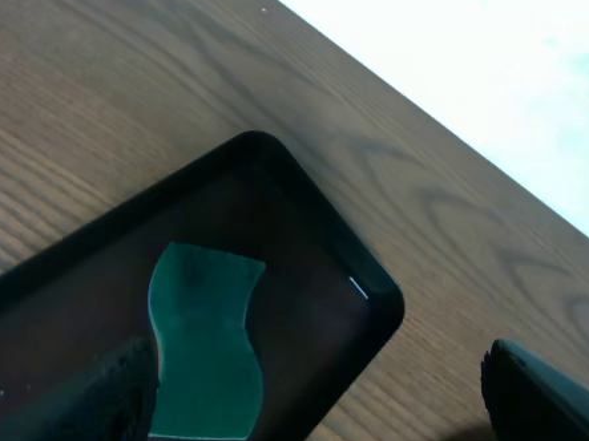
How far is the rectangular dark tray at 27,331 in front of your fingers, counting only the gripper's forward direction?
Approximately 5.0 inches
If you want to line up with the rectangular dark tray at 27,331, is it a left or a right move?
Left
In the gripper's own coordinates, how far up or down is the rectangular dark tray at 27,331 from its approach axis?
4.2 inches down
